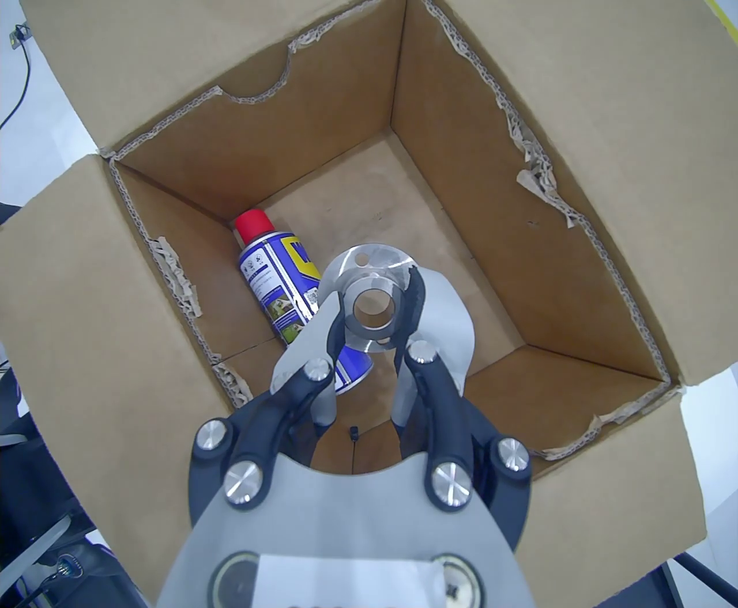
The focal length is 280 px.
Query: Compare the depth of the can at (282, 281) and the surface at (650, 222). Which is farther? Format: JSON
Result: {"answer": "can at (282, 281)"}
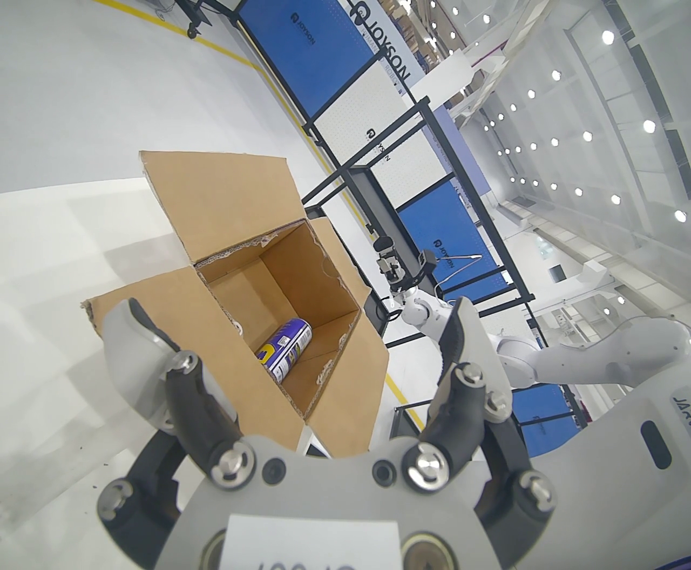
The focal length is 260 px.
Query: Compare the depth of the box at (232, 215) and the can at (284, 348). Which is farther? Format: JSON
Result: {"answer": "can"}
